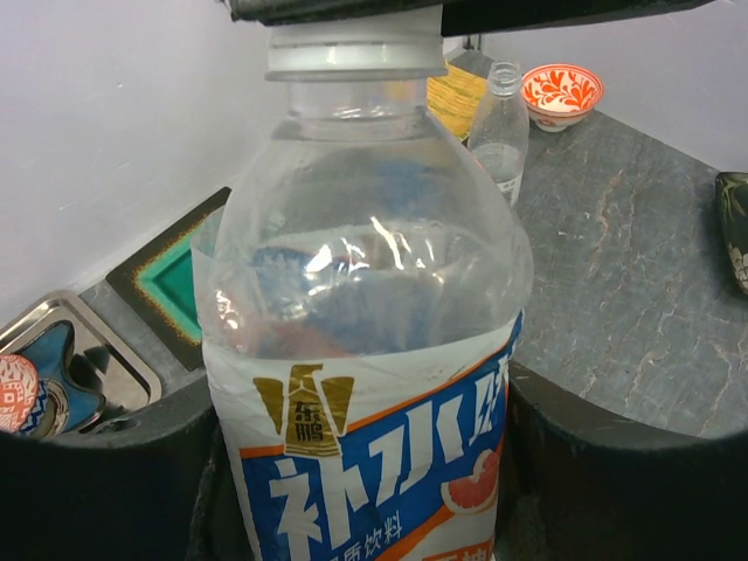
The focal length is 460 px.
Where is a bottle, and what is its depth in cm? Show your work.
Pixel: (499, 133)
Opposite edges: (472, 126), (527, 137)
Apparent size = √((527 - 472)² + (137 - 126)²) = 56 px
Physical size ≈ 5.7 cm
Distance = focal length × physical size / apparent size = 460 × 5.7 / 56 = 46.8 cm
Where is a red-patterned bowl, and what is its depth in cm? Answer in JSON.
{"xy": [559, 92], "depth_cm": 68.9}
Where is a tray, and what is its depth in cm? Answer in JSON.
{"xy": [105, 365], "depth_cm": 54.6}
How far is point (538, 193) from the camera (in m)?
0.621
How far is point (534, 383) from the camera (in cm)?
9.9
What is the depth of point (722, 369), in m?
0.466
